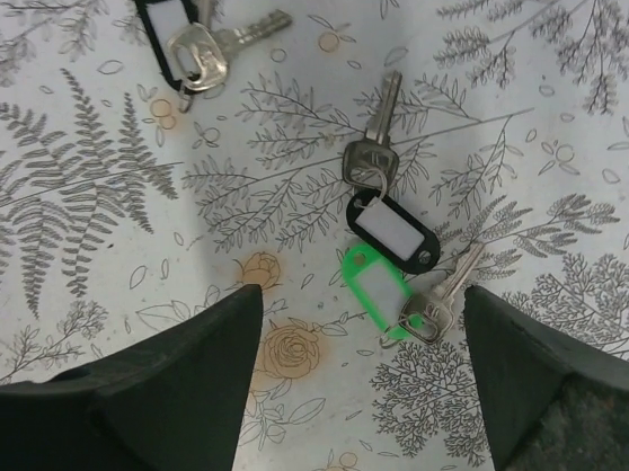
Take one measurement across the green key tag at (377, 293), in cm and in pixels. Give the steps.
True span ≈ 2.2 cm
Endpoints: (362, 304), (402, 276)
Span in pixels = √((402 - 362)² + (304 - 276)²) = 49 px
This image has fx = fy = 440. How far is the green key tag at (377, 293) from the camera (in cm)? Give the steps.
Distance from the camera = focal length · true span / span in pixels = 440 · 2.2 / 49 = 19.8 cm
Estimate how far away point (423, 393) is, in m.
0.209
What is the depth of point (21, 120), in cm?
18.8
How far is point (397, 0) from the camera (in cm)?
18.7
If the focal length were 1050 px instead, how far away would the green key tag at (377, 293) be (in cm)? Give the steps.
Distance from the camera = focal length · true span / span in pixels = 1050 · 2.2 / 49 = 47.1 cm
